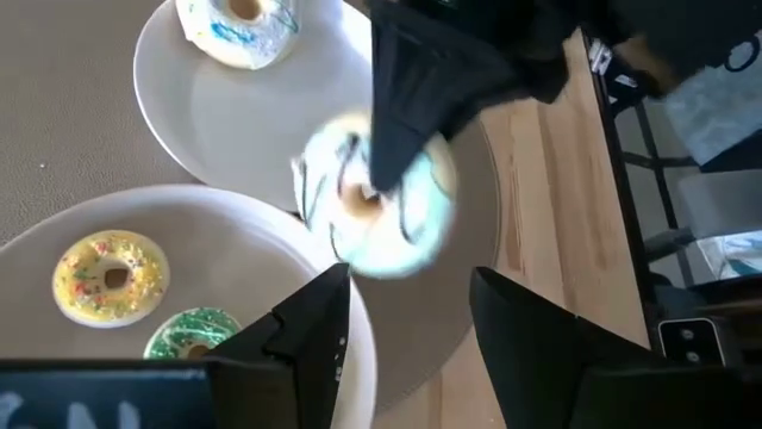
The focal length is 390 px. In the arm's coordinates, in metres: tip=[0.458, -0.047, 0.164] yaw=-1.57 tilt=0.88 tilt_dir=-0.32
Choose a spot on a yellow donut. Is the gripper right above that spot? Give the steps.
Yellow donut: at (110, 277)
Going straight down, the gripper lands at: (314, 354)
Offset right in the image ≈ -0.111 m
Offset up in the image ≈ 0.028 m
Image right, in the arm's axes = (cos(yaw), sin(yaw)) = (cos(-1.57), sin(-1.57)) = (0.001, -1.000)
Image up, in the arm's axes = (-sin(yaw), cos(yaw)) = (1.000, 0.001)
Move = offset right × image right + offset up × image up = -0.111 × (0.001, -1.000) + 0.028 × (1.000, 0.001) = (0.028, 0.111) m
New position = tip + move = (0.458, -0.047) + (0.028, 0.111) = (0.486, 0.064) m
Length of the move = √(0.028² + 0.111²) = 0.114 m
Lined up (within 0.02 m)? 0.114 ≥ 0.02, so no
